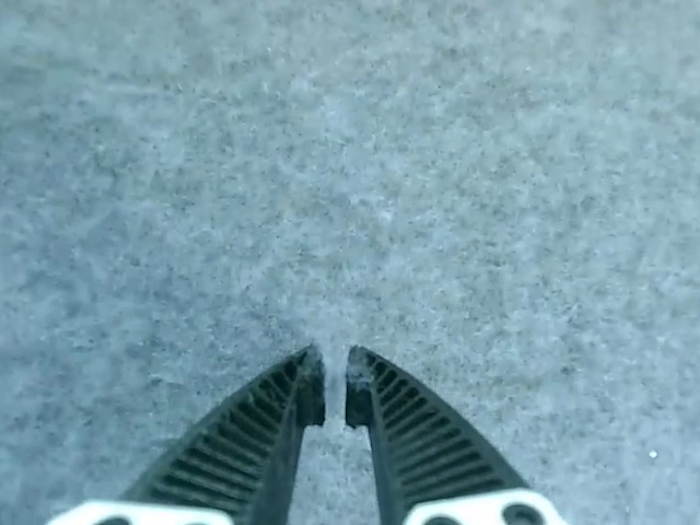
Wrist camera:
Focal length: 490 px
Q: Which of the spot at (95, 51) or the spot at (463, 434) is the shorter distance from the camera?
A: the spot at (463, 434)
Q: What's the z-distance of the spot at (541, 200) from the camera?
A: 6.5 in
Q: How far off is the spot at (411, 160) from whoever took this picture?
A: 6.6 in
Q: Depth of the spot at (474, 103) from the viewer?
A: 6.9 in
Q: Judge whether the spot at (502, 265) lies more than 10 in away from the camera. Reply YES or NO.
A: NO
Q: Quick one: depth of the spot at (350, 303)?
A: 6.1 in
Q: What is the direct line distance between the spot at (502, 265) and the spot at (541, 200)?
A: 1.1 in
